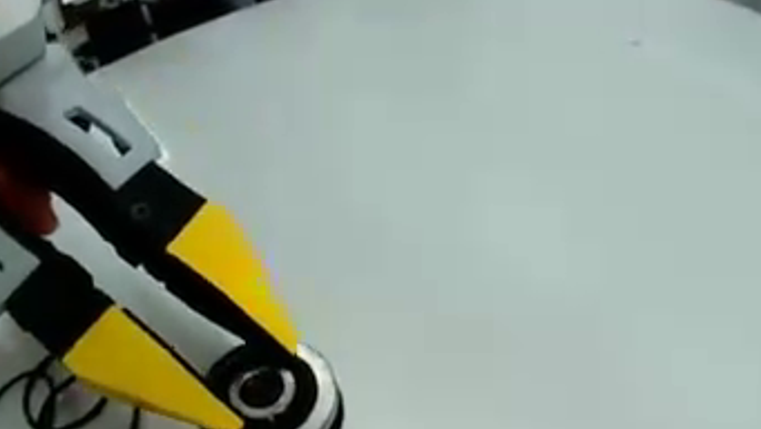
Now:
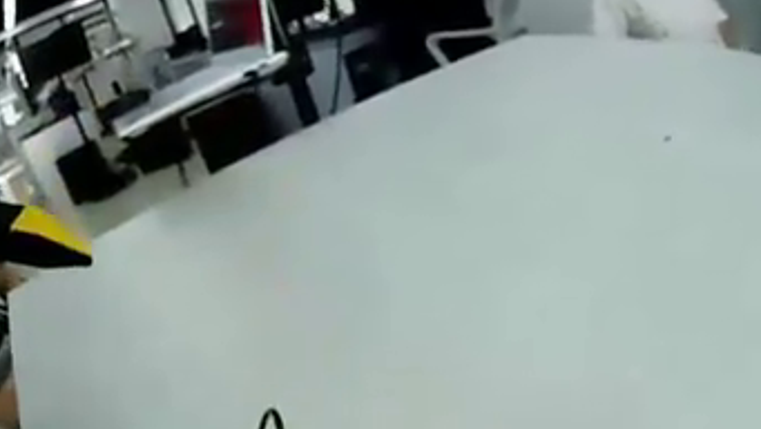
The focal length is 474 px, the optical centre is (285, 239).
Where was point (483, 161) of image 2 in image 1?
[436, 37]
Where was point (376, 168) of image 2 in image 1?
[323, 36]
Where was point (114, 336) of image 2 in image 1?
hidden
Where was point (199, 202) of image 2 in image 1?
[141, 64]
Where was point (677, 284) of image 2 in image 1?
[638, 166]
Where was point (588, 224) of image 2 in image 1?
[542, 98]
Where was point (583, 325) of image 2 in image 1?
[529, 185]
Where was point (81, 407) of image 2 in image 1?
out of view
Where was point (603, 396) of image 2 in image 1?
[549, 258]
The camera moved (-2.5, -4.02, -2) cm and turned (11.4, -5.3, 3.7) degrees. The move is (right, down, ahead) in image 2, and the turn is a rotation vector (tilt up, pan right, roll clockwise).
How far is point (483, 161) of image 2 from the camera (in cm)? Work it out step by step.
Same point in image 1: (436, 37)
Lens distortion: too large to triangulate
Estimated depth ≈ 42.4 cm
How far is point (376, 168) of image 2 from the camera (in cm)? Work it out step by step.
Same point in image 1: (323, 36)
Lens distortion: too large to triangulate
Estimated depth ≈ 48.1 cm
